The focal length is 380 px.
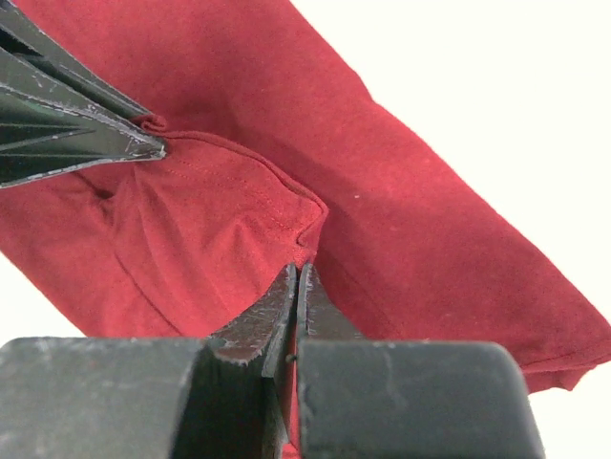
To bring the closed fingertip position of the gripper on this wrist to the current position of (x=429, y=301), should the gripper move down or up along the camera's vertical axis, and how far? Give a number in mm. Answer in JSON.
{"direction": "down", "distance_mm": 26}

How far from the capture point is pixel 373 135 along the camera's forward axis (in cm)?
21.4

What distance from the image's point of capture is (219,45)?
21.5 cm

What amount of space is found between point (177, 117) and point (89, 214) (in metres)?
0.091

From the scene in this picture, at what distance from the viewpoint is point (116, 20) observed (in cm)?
22.2

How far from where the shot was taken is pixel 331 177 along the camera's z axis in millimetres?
221

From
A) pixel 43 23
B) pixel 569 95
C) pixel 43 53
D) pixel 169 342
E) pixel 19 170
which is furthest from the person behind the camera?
pixel 43 23

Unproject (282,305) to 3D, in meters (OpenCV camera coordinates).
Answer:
(-0.008, 0.021, 0.101)

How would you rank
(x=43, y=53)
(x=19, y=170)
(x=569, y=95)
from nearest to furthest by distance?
(x=43, y=53) < (x=19, y=170) < (x=569, y=95)

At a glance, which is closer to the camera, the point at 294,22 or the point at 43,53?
the point at 43,53

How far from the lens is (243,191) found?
206 millimetres

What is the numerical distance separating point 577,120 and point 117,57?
267mm

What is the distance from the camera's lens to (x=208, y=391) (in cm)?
3.8

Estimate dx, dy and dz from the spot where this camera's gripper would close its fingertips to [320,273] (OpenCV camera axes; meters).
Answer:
(0.010, 0.010, 0.084)

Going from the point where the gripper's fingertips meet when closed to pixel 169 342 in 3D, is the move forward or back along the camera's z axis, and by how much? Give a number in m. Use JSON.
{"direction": "back", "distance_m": 0.115}

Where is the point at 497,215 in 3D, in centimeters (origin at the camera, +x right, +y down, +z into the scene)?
(10.4, -0.7, 21.1)

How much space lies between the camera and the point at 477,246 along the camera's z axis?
0.702 feet

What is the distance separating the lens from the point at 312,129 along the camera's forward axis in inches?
8.57

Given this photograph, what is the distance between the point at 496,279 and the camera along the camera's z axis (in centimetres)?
21.4

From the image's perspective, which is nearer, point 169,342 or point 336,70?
point 169,342

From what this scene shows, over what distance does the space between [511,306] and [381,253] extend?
0.257ft

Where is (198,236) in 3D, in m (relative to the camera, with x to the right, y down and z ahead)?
(-0.067, 0.005, 0.217)

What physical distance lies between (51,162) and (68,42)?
0.362ft

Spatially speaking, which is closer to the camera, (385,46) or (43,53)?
(43,53)

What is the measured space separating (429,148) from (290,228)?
9.0 centimetres

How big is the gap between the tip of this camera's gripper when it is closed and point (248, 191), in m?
0.074

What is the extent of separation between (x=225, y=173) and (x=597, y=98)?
0.665 ft
